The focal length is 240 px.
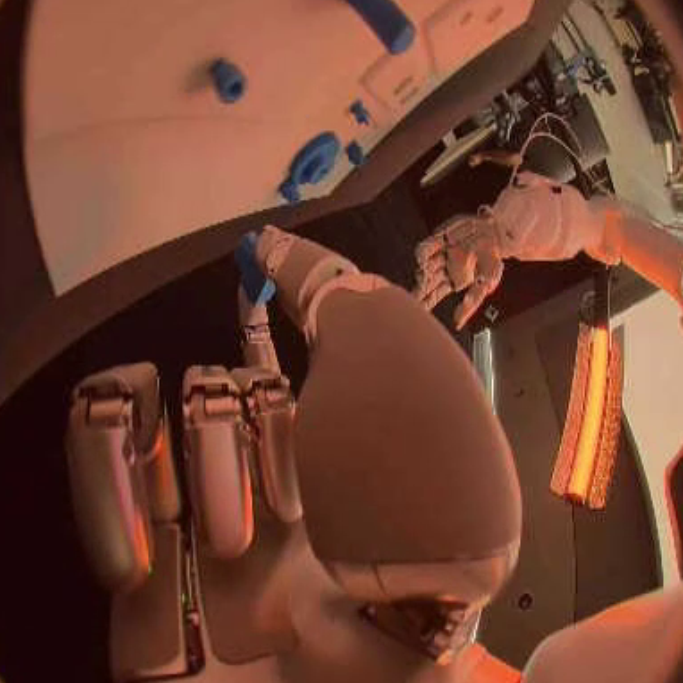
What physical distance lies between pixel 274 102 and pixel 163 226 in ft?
0.361

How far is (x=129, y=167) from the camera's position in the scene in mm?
78

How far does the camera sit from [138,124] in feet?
0.209

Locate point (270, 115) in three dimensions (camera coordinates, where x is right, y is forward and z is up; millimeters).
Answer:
(-45, 132, 124)

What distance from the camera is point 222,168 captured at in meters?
0.147

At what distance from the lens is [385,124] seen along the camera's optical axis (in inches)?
10.87

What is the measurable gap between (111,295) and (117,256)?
65mm

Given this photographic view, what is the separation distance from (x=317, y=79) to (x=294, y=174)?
0.334 ft

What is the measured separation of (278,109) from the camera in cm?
13.3

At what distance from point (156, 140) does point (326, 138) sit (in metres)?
0.166

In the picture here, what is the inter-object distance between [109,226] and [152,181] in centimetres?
3.6

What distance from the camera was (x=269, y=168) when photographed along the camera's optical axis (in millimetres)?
197

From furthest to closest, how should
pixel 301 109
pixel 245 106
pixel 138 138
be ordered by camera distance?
pixel 301 109 > pixel 245 106 > pixel 138 138

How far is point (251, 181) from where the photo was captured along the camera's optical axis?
7.60 inches

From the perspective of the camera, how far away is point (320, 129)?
196 mm

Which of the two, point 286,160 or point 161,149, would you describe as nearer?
point 161,149

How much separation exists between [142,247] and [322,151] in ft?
0.588

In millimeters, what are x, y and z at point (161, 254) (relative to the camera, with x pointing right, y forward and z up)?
(-170, 184, 68)

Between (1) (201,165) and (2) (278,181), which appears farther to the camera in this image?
(2) (278,181)

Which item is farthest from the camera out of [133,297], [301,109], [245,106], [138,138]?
[133,297]

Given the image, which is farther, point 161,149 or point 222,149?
point 222,149

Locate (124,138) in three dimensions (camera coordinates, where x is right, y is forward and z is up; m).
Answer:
(-0.093, 0.063, 0.073)

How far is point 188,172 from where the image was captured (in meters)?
0.121
